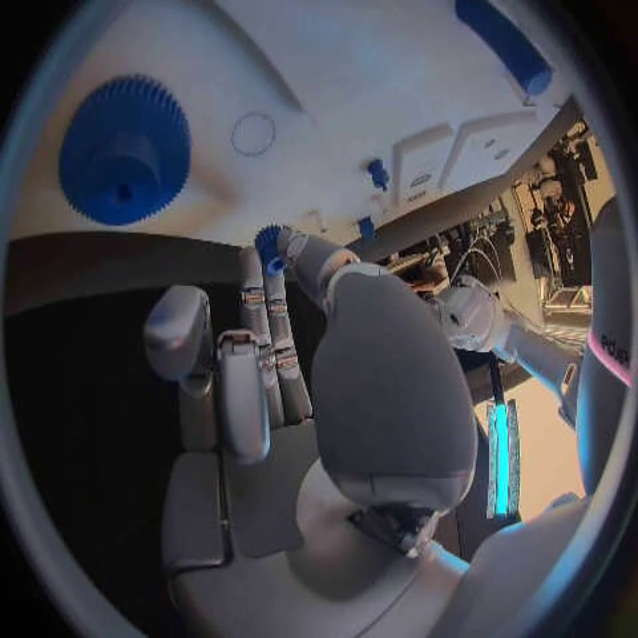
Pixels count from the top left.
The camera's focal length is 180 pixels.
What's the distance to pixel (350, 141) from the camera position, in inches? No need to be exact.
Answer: 4 in.
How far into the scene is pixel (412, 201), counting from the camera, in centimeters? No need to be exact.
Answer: 20 cm.
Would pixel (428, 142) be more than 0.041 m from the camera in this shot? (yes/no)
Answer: Yes.
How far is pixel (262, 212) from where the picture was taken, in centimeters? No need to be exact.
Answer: 13 cm.
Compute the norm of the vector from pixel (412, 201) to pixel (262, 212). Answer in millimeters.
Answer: 192 mm.
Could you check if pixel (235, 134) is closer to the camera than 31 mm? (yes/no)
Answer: No.
